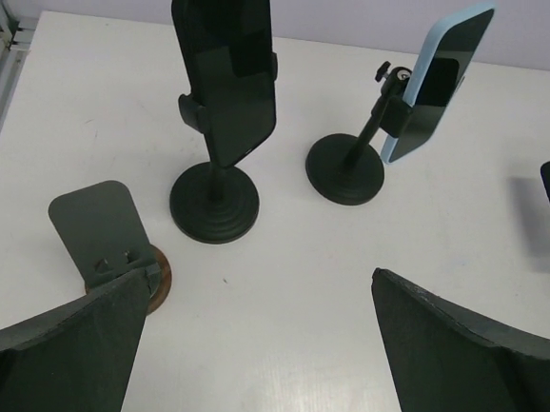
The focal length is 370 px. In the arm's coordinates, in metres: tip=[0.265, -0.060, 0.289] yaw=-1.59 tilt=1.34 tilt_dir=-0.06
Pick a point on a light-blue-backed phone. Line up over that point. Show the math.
Light-blue-backed phone: at (451, 43)
Going straight down, the gripper lands at: (225, 363)
Gap right in the image ≈ 0.156 m
Gap up in the image ≈ 0.212 m
Image right, in the arm's axes = (cos(yaw), sin(yaw)) = (cos(-1.59), sin(-1.59)) = (-0.019, -1.000)
Image up, in the arm's axes = (-sin(yaw), cos(yaw)) = (1.000, -0.019)
Move = gap right · image right + gap up · image up = 0.156 · (-0.019, -1.000) + 0.212 · (1.000, -0.019) = (0.209, -0.160) m
Target = tip + move = (0.265, -0.060) + (0.209, -0.160) = (0.474, -0.220) m
Distance to move = √(0.209² + (-0.160)²) = 0.263 m
Lined up before moving (within 0.02 m)? 0.263 ≥ 0.02, so no
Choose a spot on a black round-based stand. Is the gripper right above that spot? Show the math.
Black round-based stand: at (215, 202)
Going straight down, the gripper lands at: (225, 363)
Gap right in the image ≈ -0.022 m
Gap up in the image ≈ 0.185 m
Image right, in the arm's axes = (cos(yaw), sin(yaw)) = (cos(-1.59), sin(-1.59)) = (-0.019, -1.000)
Image up, in the arm's axes = (-sin(yaw), cos(yaw)) = (1.000, -0.019)
Move = gap right · image right + gap up · image up = -0.022 · (-0.019, -1.000) + 0.185 · (1.000, -0.019) = (0.185, 0.018) m
Target = tip + move = (0.265, -0.060) + (0.185, 0.018) = (0.450, -0.042) m
Distance to move = √(0.185² + 0.018²) = 0.186 m
Lined up (within 0.02 m)? 0.186 ≥ 0.02, so no
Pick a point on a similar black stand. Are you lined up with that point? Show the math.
Similar black stand: at (343, 166)
Going straight down, the gripper lands at: (225, 363)
Gap right in the image ≈ 0.149 m
Gap up in the image ≈ 0.254 m
Image right, in the arm's axes = (cos(yaw), sin(yaw)) = (cos(-1.59), sin(-1.59)) = (-0.019, -1.000)
Image up, in the arm's axes = (-sin(yaw), cos(yaw)) = (1.000, -0.019)
Move = gap right · image right + gap up · image up = 0.149 · (-0.019, -1.000) + 0.254 · (1.000, -0.019) = (0.251, -0.154) m
Target = tip + move = (0.265, -0.060) + (0.251, -0.154) = (0.516, -0.214) m
Distance to move = √(0.251² + (-0.154)²) = 0.294 m
Lined up (within 0.02 m)? 0.294 ≥ 0.02, so no
